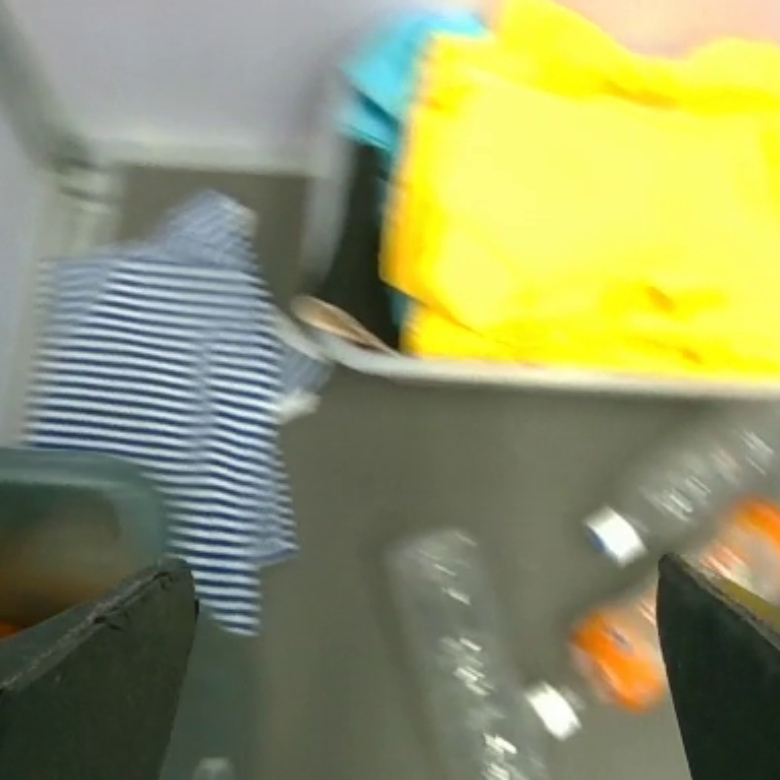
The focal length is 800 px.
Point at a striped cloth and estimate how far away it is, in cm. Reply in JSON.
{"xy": [169, 372], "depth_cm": 59.8}
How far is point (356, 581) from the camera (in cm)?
56.9
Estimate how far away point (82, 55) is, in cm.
59.9
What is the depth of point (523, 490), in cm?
59.1
